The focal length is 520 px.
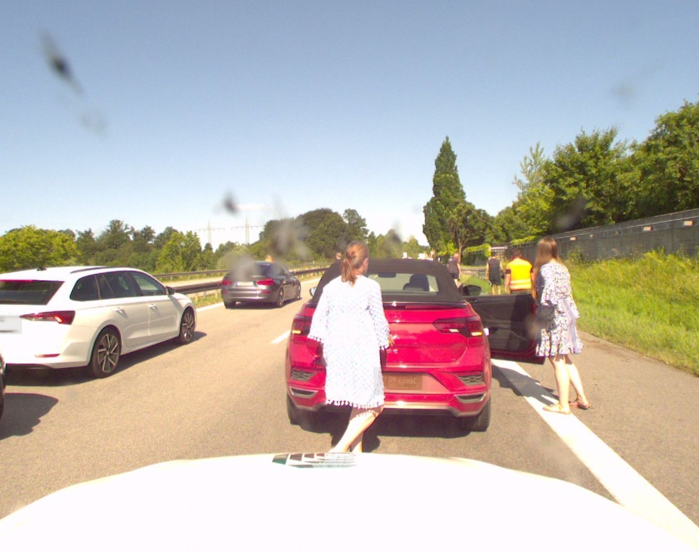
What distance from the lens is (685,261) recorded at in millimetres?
15400

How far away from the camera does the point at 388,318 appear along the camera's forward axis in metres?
4.21

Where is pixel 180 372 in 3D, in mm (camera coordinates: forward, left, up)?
(6883, 2320, -1280)

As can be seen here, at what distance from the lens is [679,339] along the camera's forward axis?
28.8 feet

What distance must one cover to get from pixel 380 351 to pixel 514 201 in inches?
1957

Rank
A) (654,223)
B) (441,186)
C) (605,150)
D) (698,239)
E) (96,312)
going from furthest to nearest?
(441,186)
(605,150)
(654,223)
(698,239)
(96,312)

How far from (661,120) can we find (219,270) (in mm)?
46009

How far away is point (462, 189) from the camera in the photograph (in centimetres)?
6151

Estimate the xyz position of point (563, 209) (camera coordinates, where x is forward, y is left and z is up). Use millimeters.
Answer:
(28910, -11277, 3586)

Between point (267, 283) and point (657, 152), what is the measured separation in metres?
13.9

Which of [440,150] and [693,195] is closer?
[693,195]

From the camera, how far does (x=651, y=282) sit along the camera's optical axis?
1609 centimetres

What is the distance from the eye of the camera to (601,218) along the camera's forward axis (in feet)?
89.2

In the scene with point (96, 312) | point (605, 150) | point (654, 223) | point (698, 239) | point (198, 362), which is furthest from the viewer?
point (605, 150)

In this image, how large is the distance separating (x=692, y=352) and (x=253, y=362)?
6312mm

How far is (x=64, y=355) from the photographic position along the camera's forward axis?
232 inches

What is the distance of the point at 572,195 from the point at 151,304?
23341 mm

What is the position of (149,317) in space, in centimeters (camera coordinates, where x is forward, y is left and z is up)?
(783, 314, -64)

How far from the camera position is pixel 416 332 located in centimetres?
421

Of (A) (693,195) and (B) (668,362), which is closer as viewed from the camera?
(B) (668,362)

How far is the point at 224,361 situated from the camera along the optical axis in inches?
302

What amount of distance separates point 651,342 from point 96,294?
8.52 meters

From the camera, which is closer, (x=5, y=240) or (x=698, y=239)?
(x=698, y=239)
